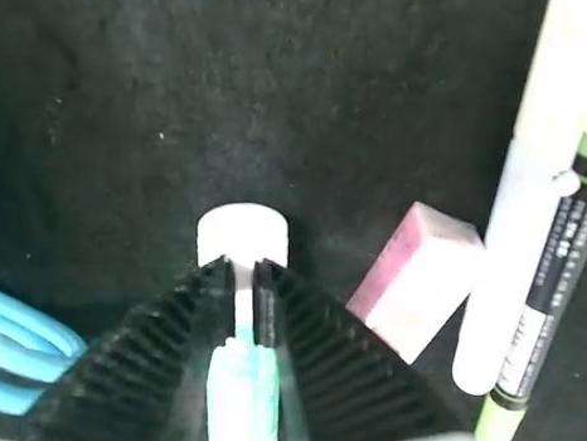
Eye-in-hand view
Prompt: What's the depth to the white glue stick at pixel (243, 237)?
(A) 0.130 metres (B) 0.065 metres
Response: (A) 0.130 metres

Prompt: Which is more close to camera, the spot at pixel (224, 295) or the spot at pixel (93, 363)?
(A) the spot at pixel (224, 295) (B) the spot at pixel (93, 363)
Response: (B) the spot at pixel (93, 363)

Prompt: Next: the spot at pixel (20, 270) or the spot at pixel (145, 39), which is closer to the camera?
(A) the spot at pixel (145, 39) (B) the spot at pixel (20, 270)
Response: (A) the spot at pixel (145, 39)

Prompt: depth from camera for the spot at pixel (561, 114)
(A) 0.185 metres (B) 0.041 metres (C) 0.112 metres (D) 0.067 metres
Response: (C) 0.112 metres

